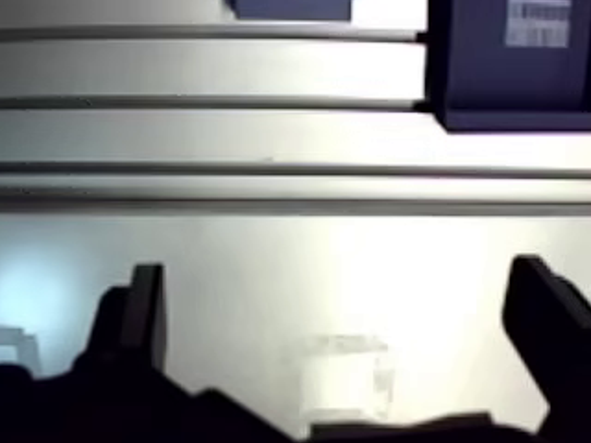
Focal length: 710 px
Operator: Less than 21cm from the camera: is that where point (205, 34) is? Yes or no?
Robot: No
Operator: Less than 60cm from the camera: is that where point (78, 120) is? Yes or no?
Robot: Yes
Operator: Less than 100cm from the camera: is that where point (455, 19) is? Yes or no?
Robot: Yes
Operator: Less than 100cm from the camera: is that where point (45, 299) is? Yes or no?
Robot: Yes
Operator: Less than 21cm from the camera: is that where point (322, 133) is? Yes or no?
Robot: No
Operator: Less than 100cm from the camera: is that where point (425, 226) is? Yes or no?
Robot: Yes
